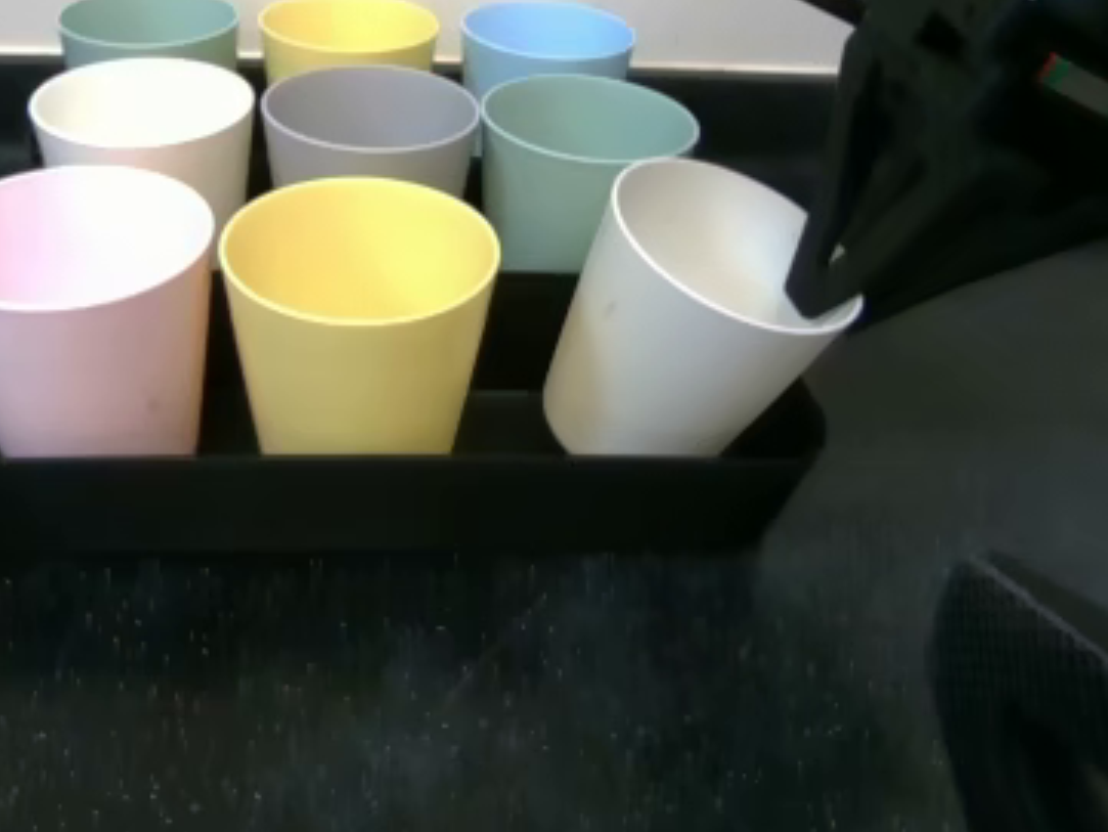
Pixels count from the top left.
(1) is the white cup over 0.041 meters wide
Reply YES or NO.
Solution: YES
(2) Give the 3D distance separating the black tray at (366, 486) and the white cup at (679, 317).
Solution: 0.094 meters
